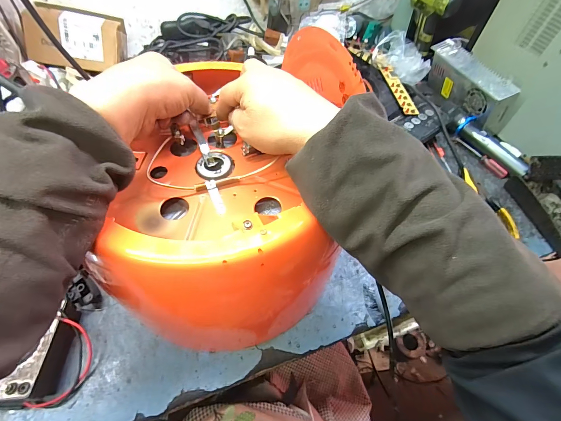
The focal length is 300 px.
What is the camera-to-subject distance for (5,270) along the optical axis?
17.8 centimetres

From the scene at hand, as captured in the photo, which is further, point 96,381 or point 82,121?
point 96,381

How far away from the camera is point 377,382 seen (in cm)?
90.9

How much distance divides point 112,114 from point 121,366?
1.034 feet

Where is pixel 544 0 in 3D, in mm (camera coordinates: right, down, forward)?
(481, -383, 539)

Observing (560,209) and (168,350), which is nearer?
(168,350)

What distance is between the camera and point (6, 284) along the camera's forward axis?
17.8cm

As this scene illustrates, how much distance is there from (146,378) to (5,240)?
27.1cm

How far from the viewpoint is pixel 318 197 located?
24.6 cm

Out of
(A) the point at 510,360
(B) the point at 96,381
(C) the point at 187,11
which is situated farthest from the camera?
(C) the point at 187,11

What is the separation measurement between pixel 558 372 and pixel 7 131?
390mm

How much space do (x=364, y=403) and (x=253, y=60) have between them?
64.6 cm

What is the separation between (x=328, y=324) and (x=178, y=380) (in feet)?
0.678

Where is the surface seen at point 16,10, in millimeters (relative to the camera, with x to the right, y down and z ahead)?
(-557, -422, 623)

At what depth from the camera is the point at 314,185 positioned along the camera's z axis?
0.243 meters

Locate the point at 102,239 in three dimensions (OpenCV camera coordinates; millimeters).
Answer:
(-146, 24, 243)

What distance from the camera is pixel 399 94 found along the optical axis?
24.52 inches

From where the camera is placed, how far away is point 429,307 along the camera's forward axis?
237mm

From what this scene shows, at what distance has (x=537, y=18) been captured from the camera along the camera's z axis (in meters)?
0.556

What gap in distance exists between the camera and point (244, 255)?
0.240m

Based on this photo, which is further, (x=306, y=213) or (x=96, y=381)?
(x=96, y=381)

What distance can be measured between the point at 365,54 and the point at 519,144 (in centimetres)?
41.0

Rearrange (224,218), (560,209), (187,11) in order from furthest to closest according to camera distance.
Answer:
(187,11) > (560,209) > (224,218)
